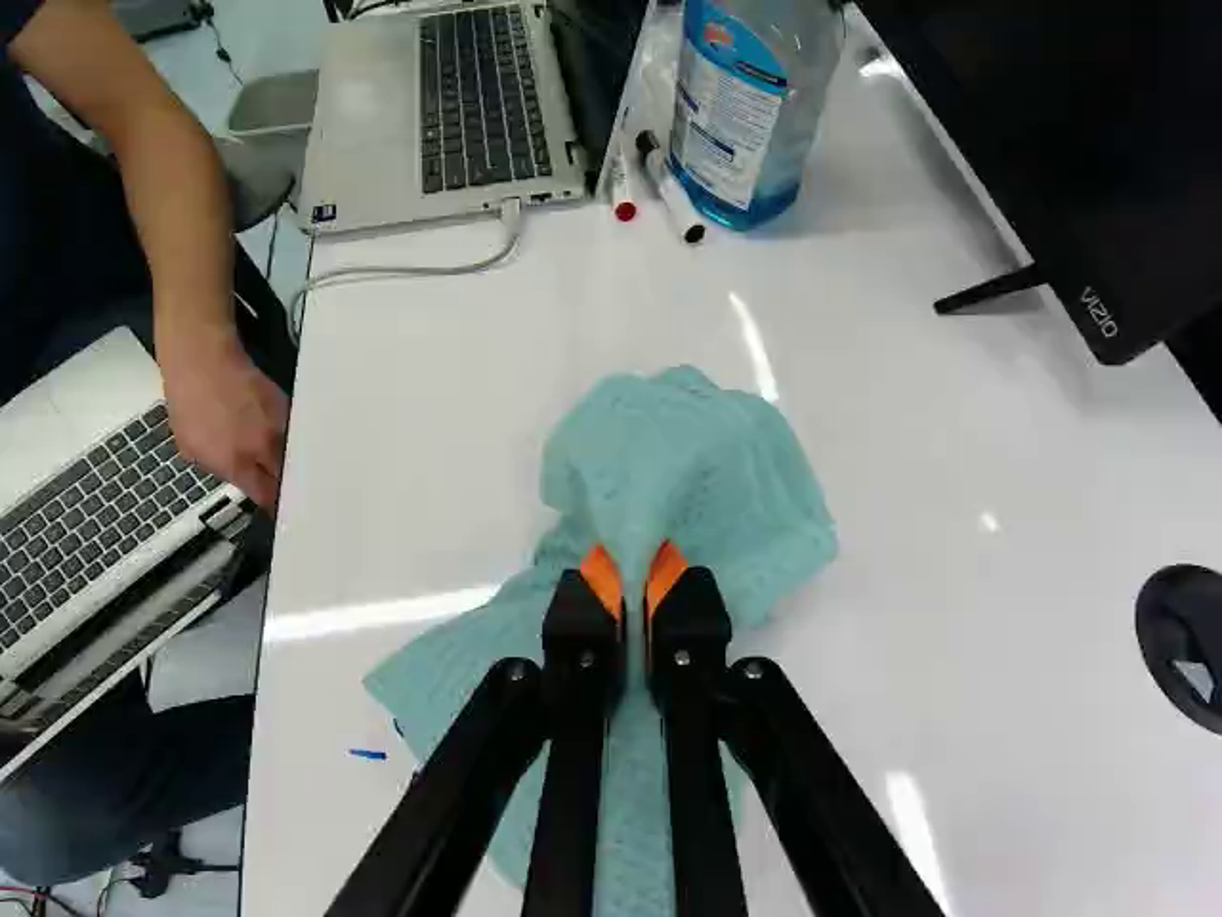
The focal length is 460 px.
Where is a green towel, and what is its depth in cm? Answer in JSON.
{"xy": [694, 463], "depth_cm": 17.0}
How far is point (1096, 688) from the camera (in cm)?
22.8
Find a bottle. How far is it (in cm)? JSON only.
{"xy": [757, 58], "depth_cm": 25.6}
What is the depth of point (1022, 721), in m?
0.223
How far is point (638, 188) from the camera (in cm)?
37.2
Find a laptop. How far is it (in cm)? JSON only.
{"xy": [121, 533], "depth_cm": 39.8}
